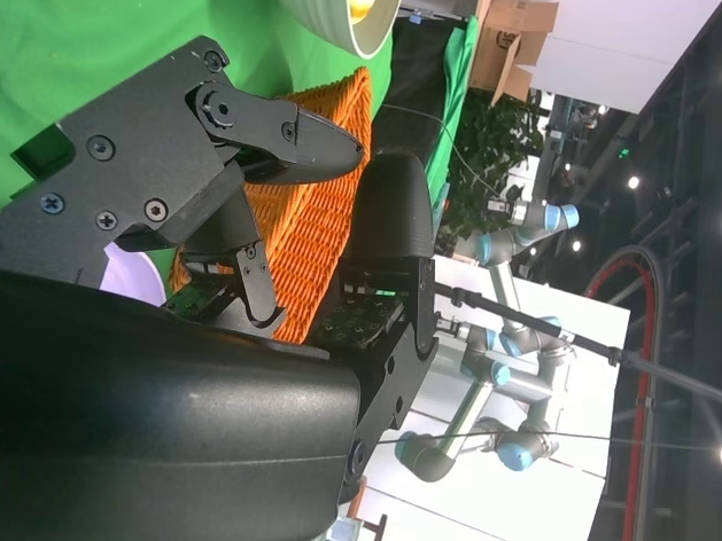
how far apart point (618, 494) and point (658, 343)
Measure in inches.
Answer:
The distance is about 49.6 in.
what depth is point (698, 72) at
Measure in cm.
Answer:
Approximately 381.6 cm.
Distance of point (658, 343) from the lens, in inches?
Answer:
Depth: 143.7 in.
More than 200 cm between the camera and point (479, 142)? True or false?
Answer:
True.
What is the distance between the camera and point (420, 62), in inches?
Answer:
I'd say 44.7 in.
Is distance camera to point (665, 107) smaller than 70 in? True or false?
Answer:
False.
